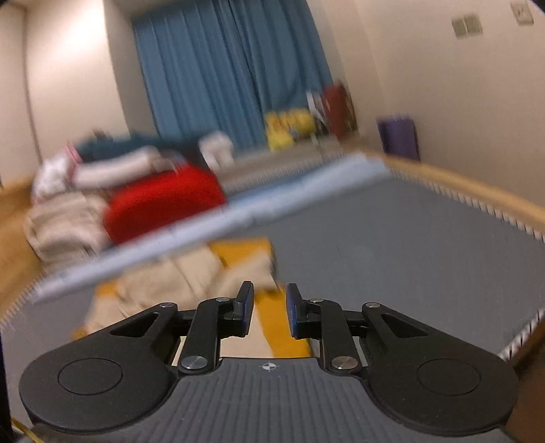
Determine the distance from the light blue folded strip at pixel x=238, y=215 to the mat at pixel x=409, y=239. Use a full sentence.
The actual distance between the light blue folded strip at pixel x=238, y=215 and the mat at pixel x=409, y=239 is close to 0.66 m.
Checking: how far is pixel x=318, y=204 from my camera right now? Use a full sentence.
The z-distance from the camera to pixel x=318, y=204 is 0.99 m.
Let me know how far beyond the light blue folded strip at pixel x=238, y=215 the blue curtain at pixel x=221, y=68 sits along the viewing direction. Use a full sentence.
The depth of the blue curtain at pixel x=221, y=68 exceeds that of the light blue folded strip at pixel x=238, y=215 by 0.85 m.
What's the z-distance of the purple bin at pixel x=399, y=136 from the camera? Use a full sentence.
Measured from the camera, the purple bin at pixel x=399, y=136 is 1.24 m away.
Is the separation between the mat at pixel x=409, y=239 and the camera under 0.93 m?
Yep
